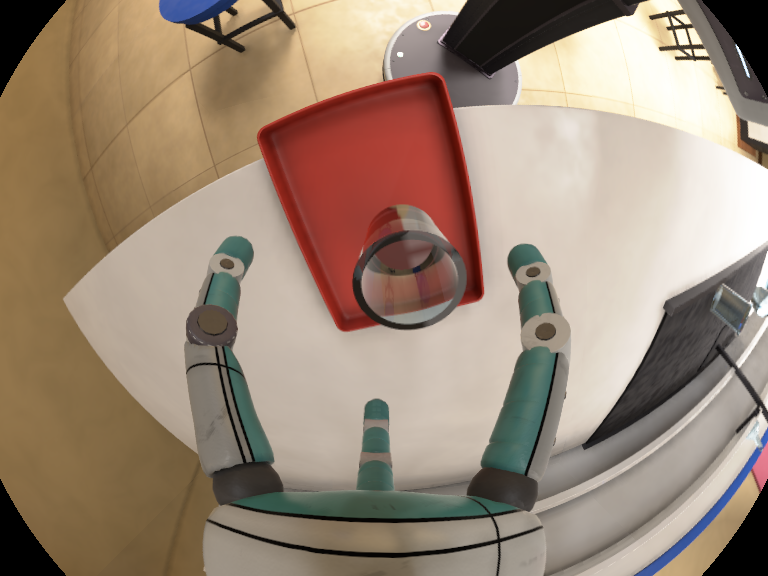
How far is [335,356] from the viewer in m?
0.331

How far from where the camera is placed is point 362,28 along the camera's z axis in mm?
705

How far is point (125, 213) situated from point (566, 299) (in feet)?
7.248

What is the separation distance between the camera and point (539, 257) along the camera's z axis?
0.085 meters

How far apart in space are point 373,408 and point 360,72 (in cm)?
120.2

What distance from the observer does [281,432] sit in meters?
0.461

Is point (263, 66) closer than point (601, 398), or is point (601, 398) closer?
point (601, 398)

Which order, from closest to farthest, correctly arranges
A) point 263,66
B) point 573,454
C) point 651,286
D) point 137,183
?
point 651,286 → point 573,454 → point 263,66 → point 137,183

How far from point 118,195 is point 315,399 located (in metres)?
1.966

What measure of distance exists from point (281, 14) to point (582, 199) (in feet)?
3.907

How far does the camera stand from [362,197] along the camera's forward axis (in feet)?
0.735

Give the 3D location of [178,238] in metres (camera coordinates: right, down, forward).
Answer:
(-0.250, -0.060, 0.241)

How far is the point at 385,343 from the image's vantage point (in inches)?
12.53

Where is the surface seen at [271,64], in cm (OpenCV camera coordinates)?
(-50.4, -100.2, 77.2)

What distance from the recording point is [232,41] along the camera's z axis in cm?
59.6

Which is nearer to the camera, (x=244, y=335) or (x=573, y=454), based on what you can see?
(x=244, y=335)

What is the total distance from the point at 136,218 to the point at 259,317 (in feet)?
5.728

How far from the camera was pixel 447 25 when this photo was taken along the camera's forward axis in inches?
21.42

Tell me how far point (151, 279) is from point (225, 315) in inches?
14.19

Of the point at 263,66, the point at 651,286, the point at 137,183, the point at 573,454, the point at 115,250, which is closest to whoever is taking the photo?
the point at 115,250

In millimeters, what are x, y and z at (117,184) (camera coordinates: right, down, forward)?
(-1782, -692, 958)

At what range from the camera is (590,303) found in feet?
0.951

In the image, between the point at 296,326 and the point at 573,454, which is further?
the point at 573,454
